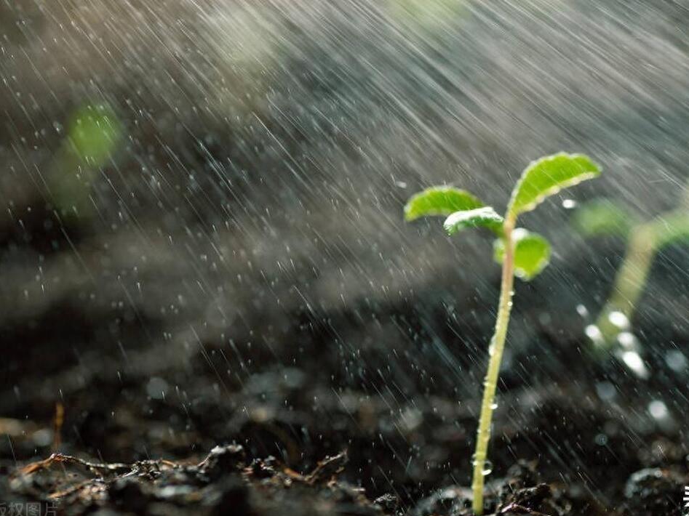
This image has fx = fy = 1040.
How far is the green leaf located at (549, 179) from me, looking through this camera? 17.9 centimeters
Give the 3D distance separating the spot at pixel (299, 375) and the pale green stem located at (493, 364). 9.9 centimeters
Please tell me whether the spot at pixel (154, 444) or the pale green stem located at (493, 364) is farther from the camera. The spot at pixel (154, 444)
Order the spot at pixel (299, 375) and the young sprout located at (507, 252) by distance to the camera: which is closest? The young sprout located at (507, 252)
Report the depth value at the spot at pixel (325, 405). 25.6 centimeters
